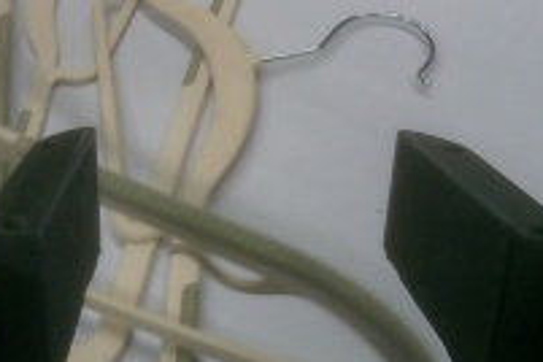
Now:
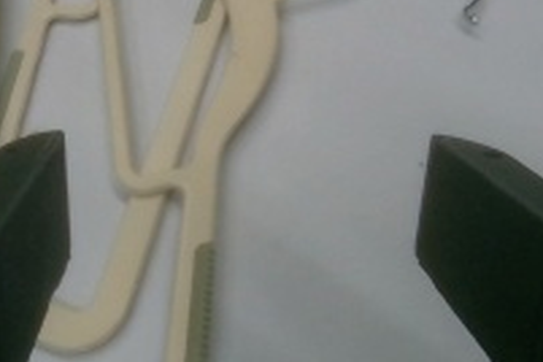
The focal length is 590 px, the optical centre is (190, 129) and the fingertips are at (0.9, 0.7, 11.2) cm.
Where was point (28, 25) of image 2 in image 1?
[35, 87]
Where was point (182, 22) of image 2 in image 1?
[171, 84]
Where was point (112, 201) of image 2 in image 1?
[111, 246]
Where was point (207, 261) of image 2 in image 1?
[192, 300]
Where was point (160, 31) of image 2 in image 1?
[152, 93]
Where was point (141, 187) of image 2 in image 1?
[136, 235]
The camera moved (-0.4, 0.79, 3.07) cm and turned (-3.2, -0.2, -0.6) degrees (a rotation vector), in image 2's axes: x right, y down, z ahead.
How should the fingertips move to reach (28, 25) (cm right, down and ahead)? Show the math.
Same point in image 1: (35, 87)
Lens distortion: small
With the camera's turn undone = (35, 87) rotated by (3.2, 0.2, 0.6) degrees = (37, 52)
Disparity in y = 52 - 25 = 27 px
Pixels from centre = 52 - 129 = -77 px
Depth = (focal length * move down - pixels from centre * move ahead) / disparity = (590 * 0.79 - (-77) * 3.07) / 27 = (466.1 - (-236.39)) / 27 = 702.49 / 27 = 26.0 cm
Right of the camera = (x - centre x) * depth / focal length = (28 - 190) * 26.0 / 590 = -7.1 cm
Down from the camera = (y - centre y) * depth / focal length = (25 - 129) * 26.0 / 590 = -4.6 cm
Offset = (right, down, depth) - fingertips = (-7.1, -4.6, 26.0) - (0.9, 0.7, 11.2) = (-8.0, -5.3, 14.8) cm
Is that point where the fingertips would close? no
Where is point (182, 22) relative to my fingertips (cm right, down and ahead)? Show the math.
Same point in image 1: (171, 84)
Lens distortion: small
With the camera's turn undone = (171, 84) rotated by (3.2, 0.2, 0.6) degrees = (174, 50)
Disparity in y = 50 - 22 = 28 px
Pixels from centre = 50 - 129 = -79 px
Depth = (focal length * move down - pixels from centre * move ahead) / disparity = (590 * 0.79 - (-79) * 3.07) / 28 = (466.1 - (-242.53)) / 28 = 708.63 / 28 = 25.3 cm
Right of the camera = (x - centre x) * depth / focal length = (182 - 190) * 25.3 / 590 = -0.3 cm
Down from the camera = (y - centre y) * depth / focal length = (22 - 129) * 25.3 / 590 = -4.6 cm
Offset = (right, down, depth) - fingertips = (-0.3, -4.6, 25.3) - (0.9, 0.7, 11.2) = (-1.2, -5.3, 14.1) cm
Is that point where the fingertips would close? no
